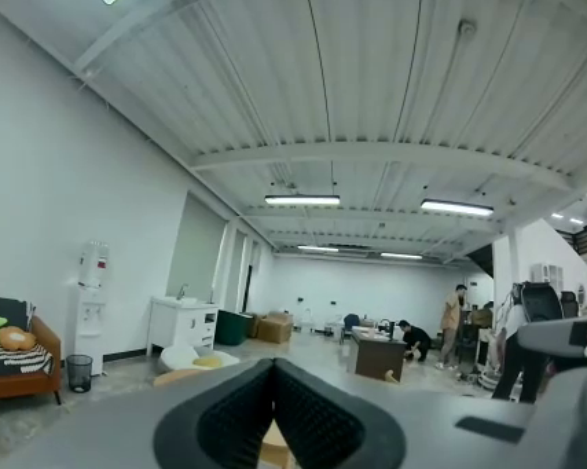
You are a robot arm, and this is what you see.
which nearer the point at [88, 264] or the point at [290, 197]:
the point at [88, 264]
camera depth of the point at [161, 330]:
2.13 metres
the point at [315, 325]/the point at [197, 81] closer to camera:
the point at [197, 81]
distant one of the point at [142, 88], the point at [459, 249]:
the point at [459, 249]
